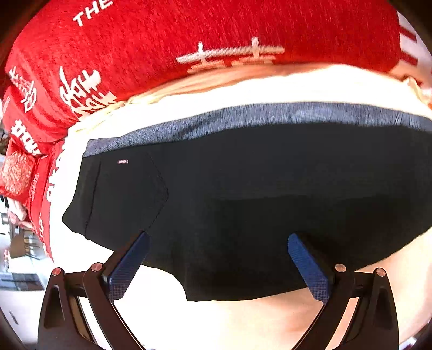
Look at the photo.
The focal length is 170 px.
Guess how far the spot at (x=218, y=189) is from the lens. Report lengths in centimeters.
16.5 centimeters
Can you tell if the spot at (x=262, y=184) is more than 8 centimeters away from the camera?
yep
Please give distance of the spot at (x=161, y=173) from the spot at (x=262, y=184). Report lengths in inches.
4.9 inches
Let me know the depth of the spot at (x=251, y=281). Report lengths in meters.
0.122 meters
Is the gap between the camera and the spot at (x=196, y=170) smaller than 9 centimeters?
nope
